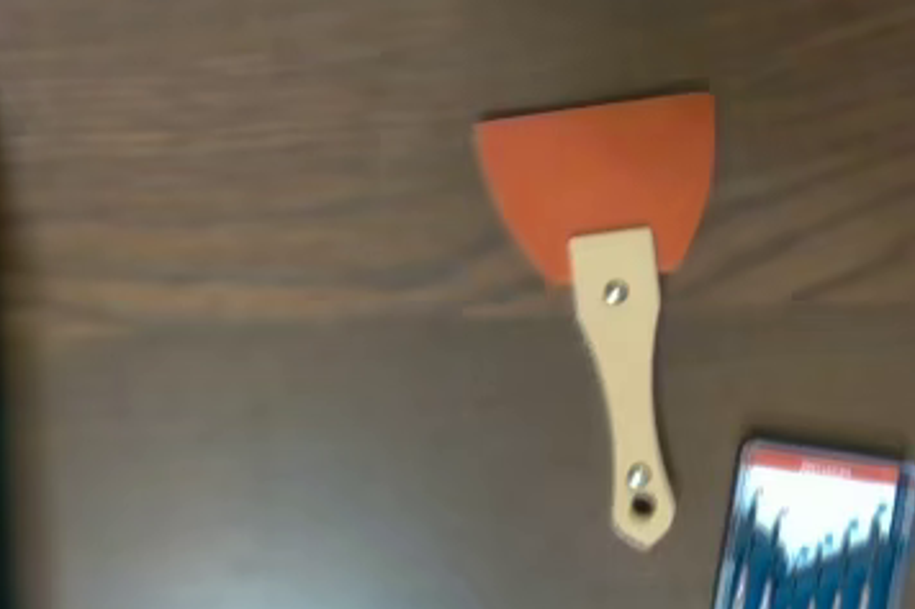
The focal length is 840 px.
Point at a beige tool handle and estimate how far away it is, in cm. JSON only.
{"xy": [612, 255], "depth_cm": 33.5}
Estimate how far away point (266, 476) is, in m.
0.36
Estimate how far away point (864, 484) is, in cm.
34.1
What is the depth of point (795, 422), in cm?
34.8
